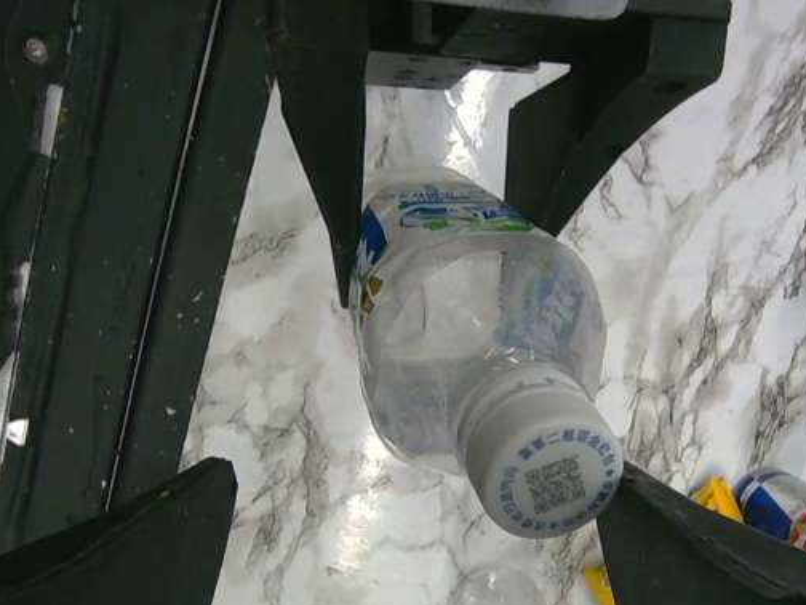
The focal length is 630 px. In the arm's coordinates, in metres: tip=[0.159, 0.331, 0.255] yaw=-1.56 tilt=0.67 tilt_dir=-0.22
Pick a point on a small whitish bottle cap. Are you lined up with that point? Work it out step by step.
Small whitish bottle cap: pixel (544, 463)
Spot straight below the gripper: (401, 448)
Offset right in the picture: about 0.021 m
Offset up in the picture: about 0.012 m (measured parallel to the ground, though from here the point appears below the landing spot)
Picture right, in the arm's axes = (cos(yaw), sin(yaw)) = (cos(-1.56), sin(-1.56)) = (0.011, -1.000)
Picture up, in the arm's axes = (-sin(yaw), cos(yaw)) = (1.000, 0.011)
Move = offset right * picture right + offset up * picture up = 0.021 * (0.011, -1.000) + 0.012 * (1.000, 0.011) = (0.012, -0.021) m
Goal = tip + move = (0.159, 0.331) + (0.012, -0.021) = (0.171, 0.310) m
Length of the move = sqrt(0.012^2 + (-0.021)^2) = 0.024 m
Lined up (within 0.02 m)? 0.024 >= 0.02, so no
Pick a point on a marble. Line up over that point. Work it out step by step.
Marble: pixel (742, 367)
Spot straight below the gripper: (401, 448)
Offset right in the picture: about 0.263 m
Offset up in the picture: about -0.031 m (measured parallel to the ground, though from here the point appears above the landing spot)
Picture right, in the arm's axes = (cos(yaw), sin(yaw)) = (cos(-1.56), sin(-1.56)) = (0.011, -1.000)
Picture up, in the arm's axes = (-sin(yaw), cos(yaw)) = (1.000, 0.011)
Move = offset right * picture right + offset up * picture up = 0.263 * (0.011, -1.000) + (-0.031) * (1.000, 0.011) = (-0.028, -0.263) m
Goal = tip + move = (0.159, 0.331) + (-0.028, -0.263) = (0.131, 0.068) m
Length of the move = sqrt((-0.028)^2 + (-0.263)^2) = 0.264 m
Lined up before moving (within 0.02 m)? 0.264 >= 0.02, so no
